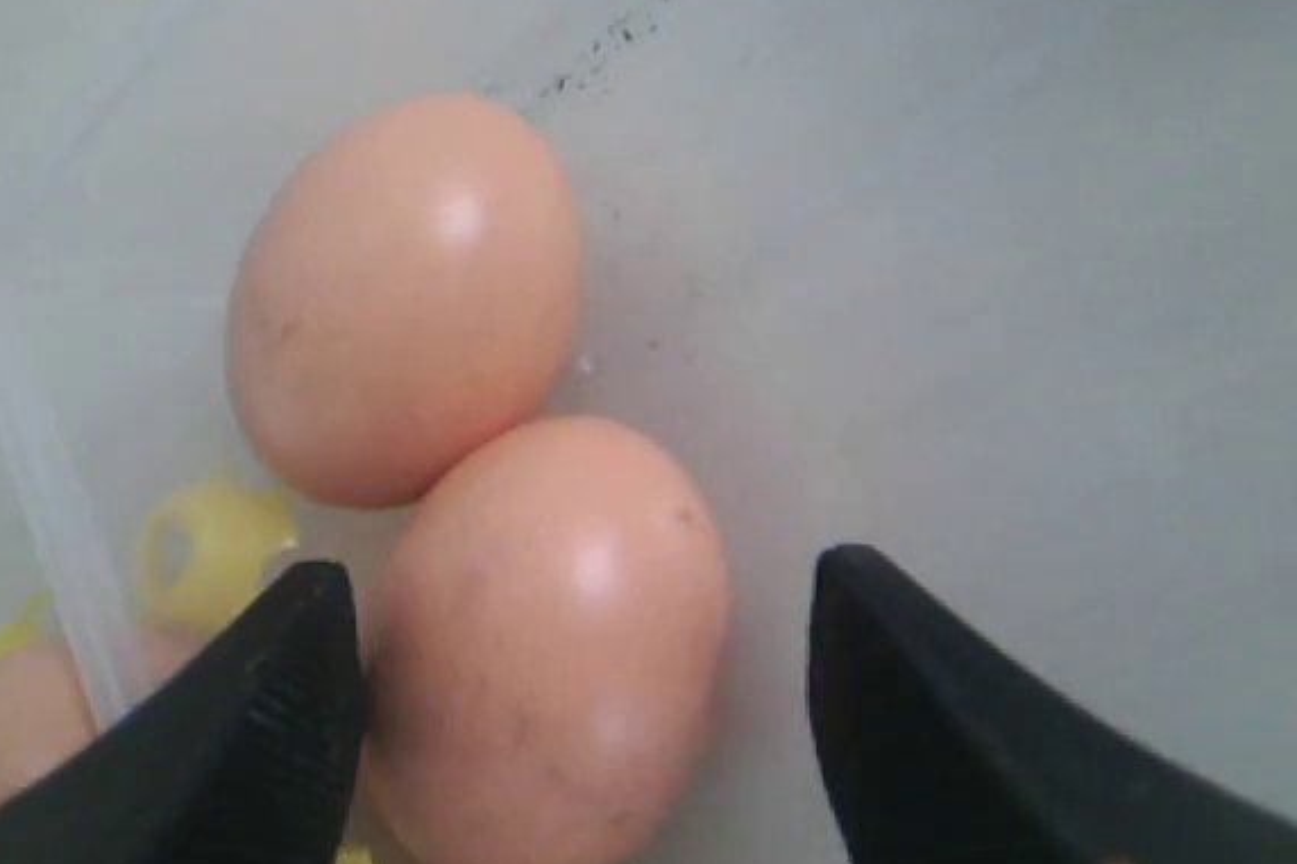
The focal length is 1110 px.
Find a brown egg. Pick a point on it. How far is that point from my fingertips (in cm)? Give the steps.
Where the fingertips would meet: pixel (582, 640), depth ≈ 12.0 cm
Brown egg: pixel (402, 307), depth ≈ 12.6 cm
Ahead = object depth − fingertip depth = 12.6 − 12.0 = 0.6 cm
Right of the fingertips ≈ -2.0 cm
Down from the fingertips ≈ -3.6 cm
Total distance = √(ahead² + right² + down²) = √(0.6² + (-2.0)² + (-3.6)²) = 4.2 cm
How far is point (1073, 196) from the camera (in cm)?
12.8
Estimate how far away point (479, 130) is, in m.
0.134
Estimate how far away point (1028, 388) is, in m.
0.130
